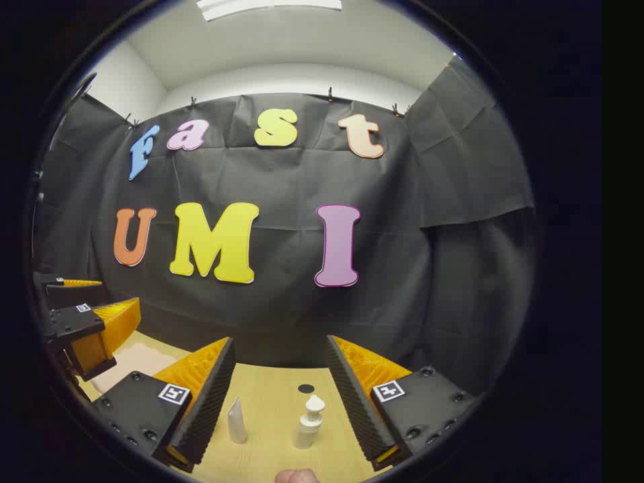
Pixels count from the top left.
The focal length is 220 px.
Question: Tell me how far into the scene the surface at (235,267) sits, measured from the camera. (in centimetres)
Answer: 77

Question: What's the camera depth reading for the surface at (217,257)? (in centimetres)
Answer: 78

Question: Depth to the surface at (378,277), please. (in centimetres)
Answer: 85

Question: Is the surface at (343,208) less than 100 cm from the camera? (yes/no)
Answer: yes

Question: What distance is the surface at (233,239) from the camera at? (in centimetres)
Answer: 78

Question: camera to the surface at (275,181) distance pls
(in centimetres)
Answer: 84

